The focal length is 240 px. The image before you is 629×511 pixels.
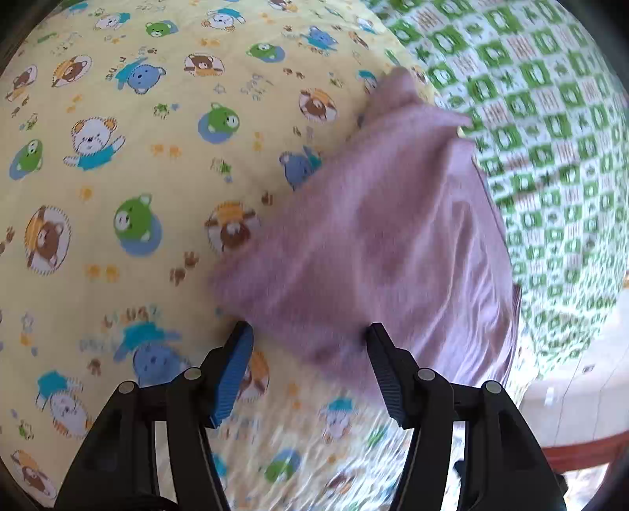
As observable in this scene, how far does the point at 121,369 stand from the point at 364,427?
0.16 metres

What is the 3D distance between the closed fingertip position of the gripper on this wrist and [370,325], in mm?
35

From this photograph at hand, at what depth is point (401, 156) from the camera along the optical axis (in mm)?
164

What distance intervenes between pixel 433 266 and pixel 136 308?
0.19 meters

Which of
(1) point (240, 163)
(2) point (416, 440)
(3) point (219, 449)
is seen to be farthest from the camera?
(1) point (240, 163)

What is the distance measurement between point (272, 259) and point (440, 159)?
0.18 m

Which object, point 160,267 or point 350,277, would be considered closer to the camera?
point 160,267

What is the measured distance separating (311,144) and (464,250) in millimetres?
174

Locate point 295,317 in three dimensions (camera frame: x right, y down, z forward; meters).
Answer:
(-0.007, 0.027, 0.120)

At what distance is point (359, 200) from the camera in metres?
0.14

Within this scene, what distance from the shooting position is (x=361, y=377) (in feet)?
0.44

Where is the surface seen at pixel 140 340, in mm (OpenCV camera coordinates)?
(-75, 34, 86)

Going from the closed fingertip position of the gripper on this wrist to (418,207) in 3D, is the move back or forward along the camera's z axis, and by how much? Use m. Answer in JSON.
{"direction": "forward", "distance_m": 0.032}

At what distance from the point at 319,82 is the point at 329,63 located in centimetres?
4.0

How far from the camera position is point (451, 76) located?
9.20 inches

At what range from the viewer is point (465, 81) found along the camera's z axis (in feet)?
0.75

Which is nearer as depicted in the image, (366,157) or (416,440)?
(416,440)

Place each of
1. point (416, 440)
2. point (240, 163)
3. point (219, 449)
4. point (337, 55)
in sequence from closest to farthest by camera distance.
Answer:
1. point (416, 440)
2. point (219, 449)
3. point (240, 163)
4. point (337, 55)

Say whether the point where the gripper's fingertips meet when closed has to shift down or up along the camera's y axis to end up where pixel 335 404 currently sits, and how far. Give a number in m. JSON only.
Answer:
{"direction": "down", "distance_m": 0.052}

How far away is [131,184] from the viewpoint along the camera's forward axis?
3.51 inches

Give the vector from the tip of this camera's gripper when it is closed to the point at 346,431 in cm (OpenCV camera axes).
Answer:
(2.5, 7.7, 0.3)

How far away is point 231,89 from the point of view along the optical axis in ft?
0.39

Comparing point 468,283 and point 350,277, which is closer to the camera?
point 350,277

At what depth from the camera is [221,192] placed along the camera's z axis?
115 mm

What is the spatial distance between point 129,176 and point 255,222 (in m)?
0.07

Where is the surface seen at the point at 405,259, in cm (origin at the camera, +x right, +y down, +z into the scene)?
(6.2, -0.2, 15.0)

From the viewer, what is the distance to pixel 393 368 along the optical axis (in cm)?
8.3
